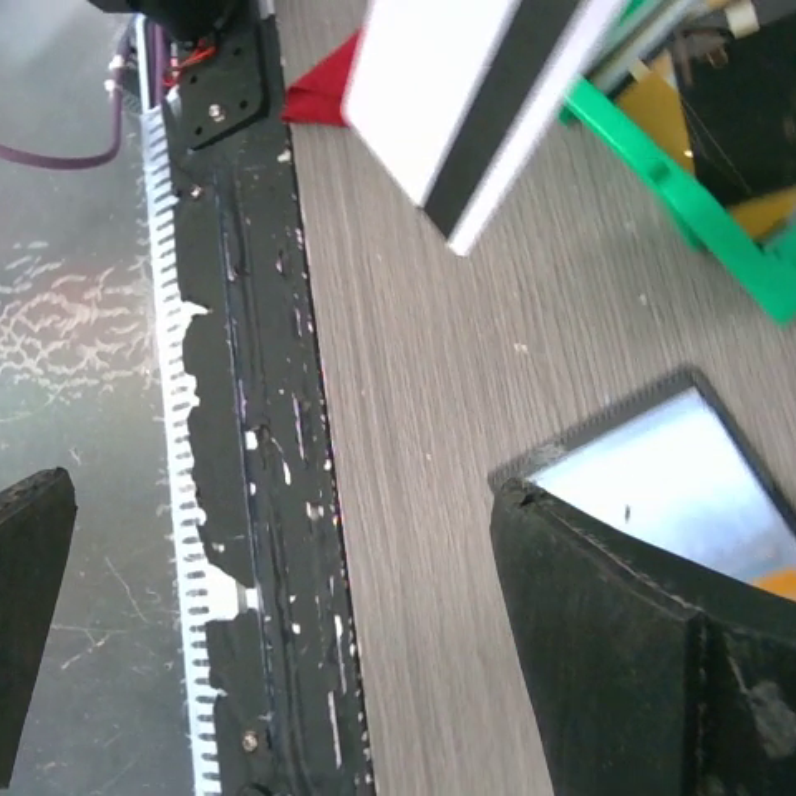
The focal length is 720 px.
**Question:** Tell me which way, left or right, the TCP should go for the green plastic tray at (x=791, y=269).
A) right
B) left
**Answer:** A)

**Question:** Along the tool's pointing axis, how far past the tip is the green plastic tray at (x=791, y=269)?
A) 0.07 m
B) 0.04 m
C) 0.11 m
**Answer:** C)

